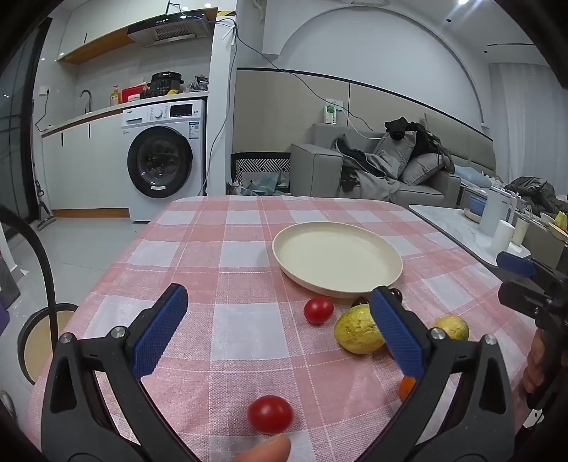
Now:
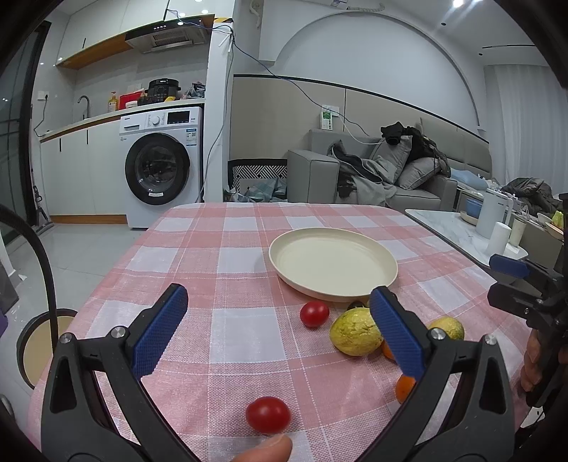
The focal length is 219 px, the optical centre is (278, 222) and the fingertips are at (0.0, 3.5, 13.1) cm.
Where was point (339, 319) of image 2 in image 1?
[344, 316]
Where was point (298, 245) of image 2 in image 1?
[302, 240]
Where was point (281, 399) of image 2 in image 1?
[284, 398]
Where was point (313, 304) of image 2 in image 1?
[317, 300]
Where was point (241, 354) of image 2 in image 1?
[243, 351]
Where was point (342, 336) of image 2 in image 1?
[347, 333]
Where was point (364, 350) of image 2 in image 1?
[368, 348]
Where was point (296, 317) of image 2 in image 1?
[300, 313]
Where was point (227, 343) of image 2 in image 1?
[229, 340]
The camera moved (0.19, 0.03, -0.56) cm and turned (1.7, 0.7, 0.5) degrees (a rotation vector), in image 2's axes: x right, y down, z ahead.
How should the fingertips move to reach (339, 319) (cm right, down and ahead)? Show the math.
Match in image 1: (344, 316)
Lens distortion: too large to triangulate
Estimated depth ≈ 18.3 cm
Right of the camera ≈ 5.7 cm
Down from the camera ≈ 9.0 cm
Offset = (right, down, depth) - fingertips = (5.7, 9.0, 18.3) - (0.0, 3.5, 13.1) = (5.7, 5.5, 5.2) cm
Between the fingers? no
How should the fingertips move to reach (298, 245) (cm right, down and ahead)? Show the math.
Match in image 1: (302, 240)
Lens distortion: small
Corrected for the turn = (302, 240) rotated by (-1.7, -0.7, -0.5) degrees = (300, 246)
Shift in x = 300 - 298 = 2 px, too small to triangulate
Estimated depth ≈ 37.6 cm
Right of the camera = (x - centre x) * depth / focal length = (298 - 278) * 37.6 / 219 = 3.4 cm
Down from the camera = (y - centre y) * depth / focal length = (245 - 222) * 37.6 / 219 = 3.9 cm
Offset = (right, down, depth) - fingertips = (3.4, 3.9, 37.6) - (0.0, 3.5, 13.1) = (3.4, 0.4, 24.5) cm
Between the fingers? no
